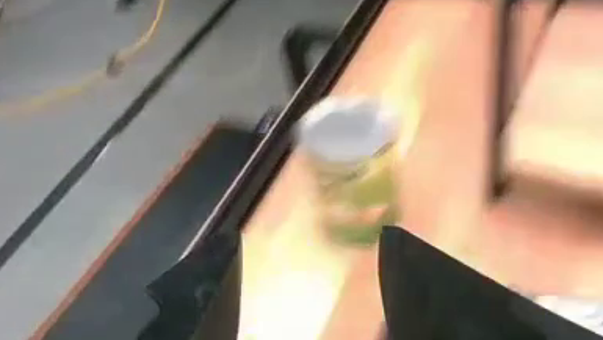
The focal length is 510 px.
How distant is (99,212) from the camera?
1.680 m

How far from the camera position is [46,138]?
2032 millimetres

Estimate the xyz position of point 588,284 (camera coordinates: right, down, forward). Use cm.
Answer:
(19.0, 7.6, 35.5)

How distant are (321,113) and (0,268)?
1.622m

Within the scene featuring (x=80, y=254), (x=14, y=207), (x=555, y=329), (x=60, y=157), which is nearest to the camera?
(x=555, y=329)

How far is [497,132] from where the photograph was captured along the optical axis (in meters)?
0.441

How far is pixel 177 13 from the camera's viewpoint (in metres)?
2.540

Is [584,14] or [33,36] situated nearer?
[584,14]

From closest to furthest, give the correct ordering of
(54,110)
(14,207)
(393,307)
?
(393,307)
(14,207)
(54,110)

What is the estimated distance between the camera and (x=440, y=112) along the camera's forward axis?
1.607 feet

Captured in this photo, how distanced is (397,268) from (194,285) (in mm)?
38

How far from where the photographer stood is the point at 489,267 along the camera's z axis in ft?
1.232

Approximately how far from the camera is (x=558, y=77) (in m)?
0.426

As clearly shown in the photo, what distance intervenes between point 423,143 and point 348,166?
0.501 ft

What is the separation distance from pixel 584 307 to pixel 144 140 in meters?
1.784

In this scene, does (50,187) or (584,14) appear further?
(50,187)

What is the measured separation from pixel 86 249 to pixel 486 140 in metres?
1.433

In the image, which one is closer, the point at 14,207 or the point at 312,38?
the point at 312,38

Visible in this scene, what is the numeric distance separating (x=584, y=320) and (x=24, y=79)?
2671 mm

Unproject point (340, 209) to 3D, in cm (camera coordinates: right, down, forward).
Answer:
(2.7, 2.8, 37.4)

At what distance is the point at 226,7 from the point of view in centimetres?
247.1

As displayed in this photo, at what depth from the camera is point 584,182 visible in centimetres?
35.8

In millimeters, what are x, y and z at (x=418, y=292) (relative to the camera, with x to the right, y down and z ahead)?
(19, 20, 86)
